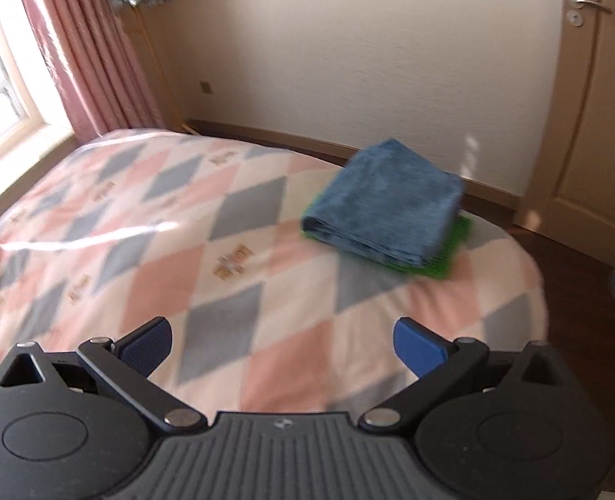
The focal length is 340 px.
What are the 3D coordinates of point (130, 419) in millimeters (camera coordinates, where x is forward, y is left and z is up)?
(56, 36, -35)

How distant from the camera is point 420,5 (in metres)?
1.00

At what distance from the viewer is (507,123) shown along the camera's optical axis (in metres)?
1.15

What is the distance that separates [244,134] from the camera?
2082 mm

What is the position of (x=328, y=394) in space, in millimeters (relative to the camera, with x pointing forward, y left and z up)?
(452, -33, -206)

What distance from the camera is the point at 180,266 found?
1.997 feet

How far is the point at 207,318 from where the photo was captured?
55.7 centimetres

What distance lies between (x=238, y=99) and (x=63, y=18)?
1171 millimetres

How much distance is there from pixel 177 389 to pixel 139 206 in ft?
1.61

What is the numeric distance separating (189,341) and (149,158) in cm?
66.3

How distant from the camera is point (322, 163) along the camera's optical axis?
0.81m

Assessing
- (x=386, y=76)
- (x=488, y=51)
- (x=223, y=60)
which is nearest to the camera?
(x=488, y=51)

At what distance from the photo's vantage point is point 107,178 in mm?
907

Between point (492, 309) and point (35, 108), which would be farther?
point (35, 108)

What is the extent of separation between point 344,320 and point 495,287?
271 millimetres

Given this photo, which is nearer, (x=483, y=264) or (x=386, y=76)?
(x=483, y=264)

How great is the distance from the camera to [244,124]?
202.5cm

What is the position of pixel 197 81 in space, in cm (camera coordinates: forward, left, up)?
(190.3, 69.7, 108.9)

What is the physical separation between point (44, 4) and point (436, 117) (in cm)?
199.1

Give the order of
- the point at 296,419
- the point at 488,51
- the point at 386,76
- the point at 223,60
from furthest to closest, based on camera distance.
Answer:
the point at 223,60
the point at 386,76
the point at 488,51
the point at 296,419

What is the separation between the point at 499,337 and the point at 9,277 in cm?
119.0

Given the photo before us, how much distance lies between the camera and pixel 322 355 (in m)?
0.50
